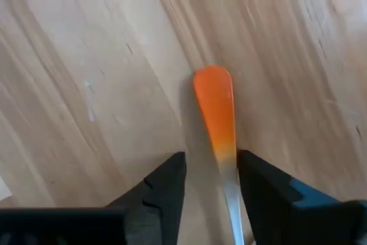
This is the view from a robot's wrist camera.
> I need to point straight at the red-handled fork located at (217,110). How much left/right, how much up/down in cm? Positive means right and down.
[0.1, -2.7]
